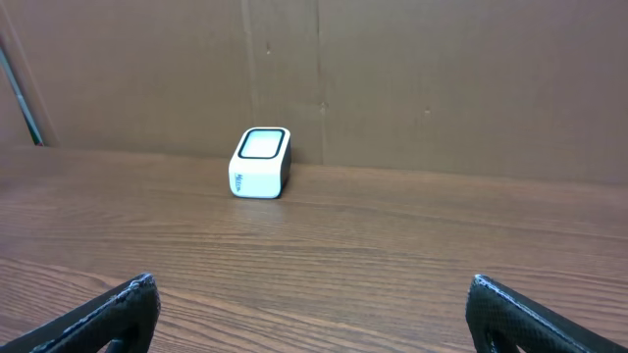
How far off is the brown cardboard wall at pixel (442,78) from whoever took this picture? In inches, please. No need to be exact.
about 21 in
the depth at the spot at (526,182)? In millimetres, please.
about 547 mm
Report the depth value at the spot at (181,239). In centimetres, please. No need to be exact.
about 44 cm
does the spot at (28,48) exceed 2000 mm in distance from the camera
no
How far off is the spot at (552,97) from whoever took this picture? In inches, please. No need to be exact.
about 20 in
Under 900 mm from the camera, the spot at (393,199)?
yes
